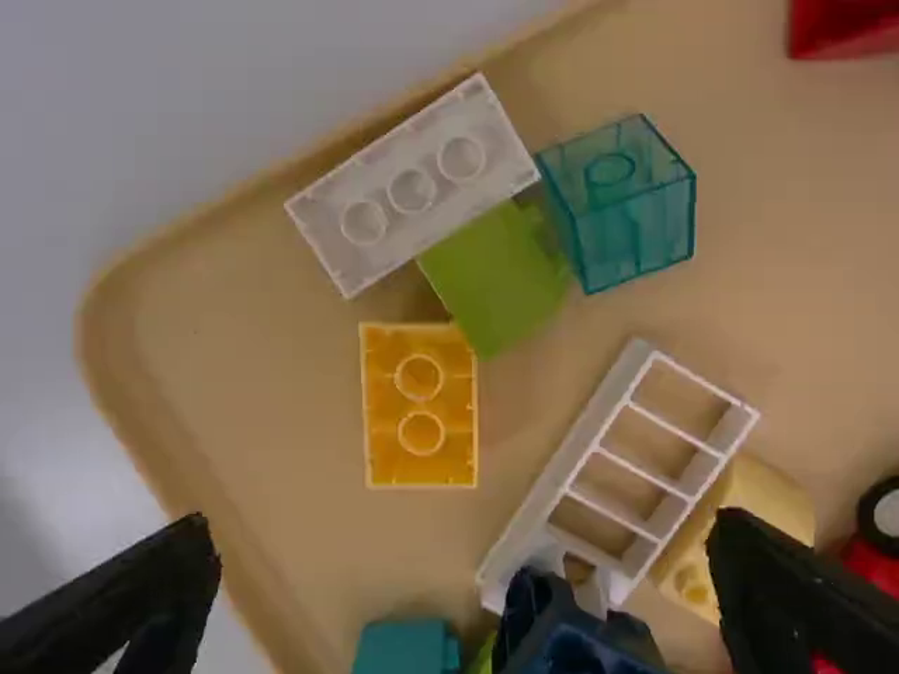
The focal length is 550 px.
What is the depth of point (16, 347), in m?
0.180
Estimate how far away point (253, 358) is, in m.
0.177
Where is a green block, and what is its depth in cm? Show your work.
Location: (492, 281)
Endpoints: (469, 223), (536, 327)
Size in the image = √((536 − 469)² + (327 − 223)²) = 124 px
True size ≈ 3.2 cm
Depth = focal length × true size ÷ size in the image = 550 × 3.2 ÷ 124 = 14.2 cm
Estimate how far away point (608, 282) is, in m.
0.154
